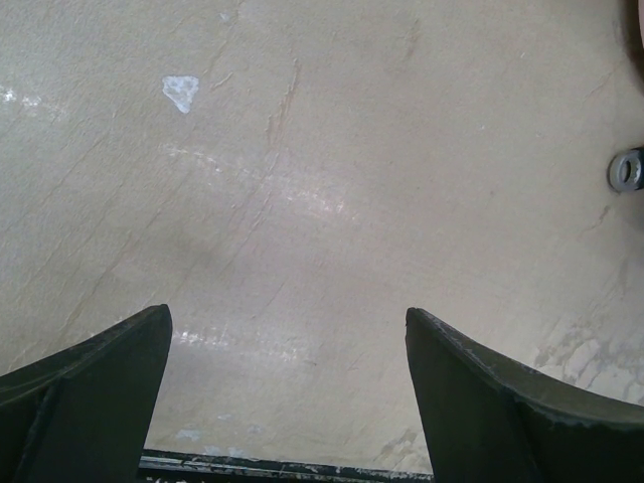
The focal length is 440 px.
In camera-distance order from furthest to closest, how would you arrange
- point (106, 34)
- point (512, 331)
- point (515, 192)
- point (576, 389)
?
point (512, 331)
point (515, 192)
point (106, 34)
point (576, 389)

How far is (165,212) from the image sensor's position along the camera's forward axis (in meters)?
0.21

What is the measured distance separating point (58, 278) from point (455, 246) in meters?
0.23

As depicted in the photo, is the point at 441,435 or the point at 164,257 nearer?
the point at 441,435

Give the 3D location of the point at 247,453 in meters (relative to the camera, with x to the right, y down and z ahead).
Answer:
(-0.044, 0.124, 0.251)

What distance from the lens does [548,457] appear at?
63 millimetres

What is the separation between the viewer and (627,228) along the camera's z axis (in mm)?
372

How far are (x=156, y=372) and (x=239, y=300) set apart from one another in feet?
0.34

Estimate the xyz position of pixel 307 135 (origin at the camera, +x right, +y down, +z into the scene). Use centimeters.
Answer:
(-0.8, -5.7, 23.5)

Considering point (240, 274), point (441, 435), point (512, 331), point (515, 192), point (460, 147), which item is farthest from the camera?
point (512, 331)

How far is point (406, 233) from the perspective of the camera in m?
0.27

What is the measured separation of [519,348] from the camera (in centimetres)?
33.8

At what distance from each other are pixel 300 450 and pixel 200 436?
0.213ft

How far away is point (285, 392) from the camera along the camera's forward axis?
0.26 metres

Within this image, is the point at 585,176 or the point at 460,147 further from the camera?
the point at 585,176

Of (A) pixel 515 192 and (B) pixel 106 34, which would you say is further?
(A) pixel 515 192

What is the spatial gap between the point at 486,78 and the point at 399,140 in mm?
77

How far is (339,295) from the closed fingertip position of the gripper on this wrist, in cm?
11.5

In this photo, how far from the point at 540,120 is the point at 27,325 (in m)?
0.33

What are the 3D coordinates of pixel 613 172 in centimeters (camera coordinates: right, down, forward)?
(22.8, -5.4, 34.4)

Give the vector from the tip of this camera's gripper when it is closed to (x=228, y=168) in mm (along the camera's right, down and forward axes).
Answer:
(-36, -62, 72)

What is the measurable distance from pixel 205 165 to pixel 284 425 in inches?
6.23

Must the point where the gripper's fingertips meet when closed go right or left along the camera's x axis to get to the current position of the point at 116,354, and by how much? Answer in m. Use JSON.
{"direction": "left", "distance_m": 0.037}

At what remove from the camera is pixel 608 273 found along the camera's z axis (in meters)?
0.37

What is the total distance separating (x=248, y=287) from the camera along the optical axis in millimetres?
235

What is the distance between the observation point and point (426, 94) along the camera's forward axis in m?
0.26

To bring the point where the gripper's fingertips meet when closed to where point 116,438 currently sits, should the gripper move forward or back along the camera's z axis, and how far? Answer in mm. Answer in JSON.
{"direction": "back", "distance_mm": 46}
